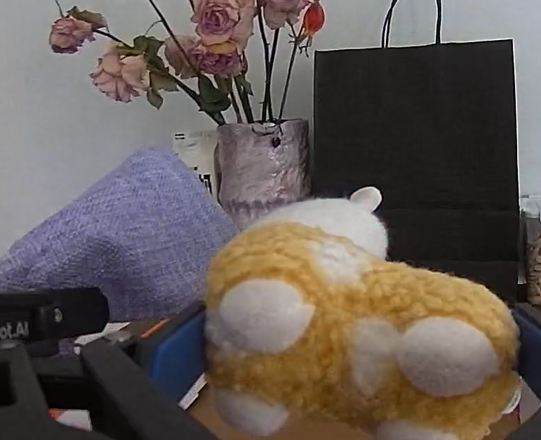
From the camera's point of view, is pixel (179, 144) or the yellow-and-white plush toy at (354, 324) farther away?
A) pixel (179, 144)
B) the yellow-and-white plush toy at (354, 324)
A) pixel (179, 144)
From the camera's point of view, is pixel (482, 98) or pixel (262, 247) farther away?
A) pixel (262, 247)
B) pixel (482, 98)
B) pixel (482, 98)
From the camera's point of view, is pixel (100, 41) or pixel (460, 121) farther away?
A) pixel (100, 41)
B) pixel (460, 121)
A) pixel (100, 41)
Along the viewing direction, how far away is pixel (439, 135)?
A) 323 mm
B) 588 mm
B) 588 mm
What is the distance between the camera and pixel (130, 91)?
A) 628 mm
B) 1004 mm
A) 628 mm
